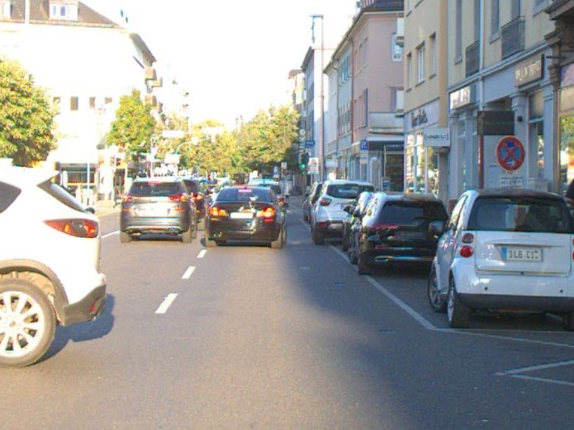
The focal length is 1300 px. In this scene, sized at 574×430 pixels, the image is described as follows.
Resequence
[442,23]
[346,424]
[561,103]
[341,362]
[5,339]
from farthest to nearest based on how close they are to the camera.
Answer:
[442,23] → [561,103] → [341,362] → [5,339] → [346,424]

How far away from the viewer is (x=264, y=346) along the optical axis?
13.0m

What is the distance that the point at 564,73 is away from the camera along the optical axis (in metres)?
27.9

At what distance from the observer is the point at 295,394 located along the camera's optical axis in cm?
989

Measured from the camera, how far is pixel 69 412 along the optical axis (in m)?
9.01

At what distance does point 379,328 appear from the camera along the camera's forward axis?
49.0 ft

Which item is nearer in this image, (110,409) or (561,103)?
(110,409)

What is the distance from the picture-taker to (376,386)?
34.3 ft

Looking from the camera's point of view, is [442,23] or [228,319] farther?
[442,23]

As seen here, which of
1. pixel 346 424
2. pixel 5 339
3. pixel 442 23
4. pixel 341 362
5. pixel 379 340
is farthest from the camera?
pixel 442 23

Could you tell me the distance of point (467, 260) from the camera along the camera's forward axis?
14836 mm

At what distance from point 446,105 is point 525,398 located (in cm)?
3746

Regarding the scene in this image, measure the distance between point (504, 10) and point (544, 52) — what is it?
5.30 meters

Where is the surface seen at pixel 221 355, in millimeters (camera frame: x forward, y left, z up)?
(12293, 615, -1258)

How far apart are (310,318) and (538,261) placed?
2927 millimetres

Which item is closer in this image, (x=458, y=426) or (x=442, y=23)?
(x=458, y=426)

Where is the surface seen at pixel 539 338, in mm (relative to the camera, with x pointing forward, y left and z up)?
(14202, -2753, -1284)

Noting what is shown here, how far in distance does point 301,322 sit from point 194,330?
5.24ft

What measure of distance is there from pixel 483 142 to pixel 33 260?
91.9ft

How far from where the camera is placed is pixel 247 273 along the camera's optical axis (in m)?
23.7

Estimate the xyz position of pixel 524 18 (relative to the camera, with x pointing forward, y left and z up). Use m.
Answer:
(32.05, -5.86, 4.63)

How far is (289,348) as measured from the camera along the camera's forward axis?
13.0 m

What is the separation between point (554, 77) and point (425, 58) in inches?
883
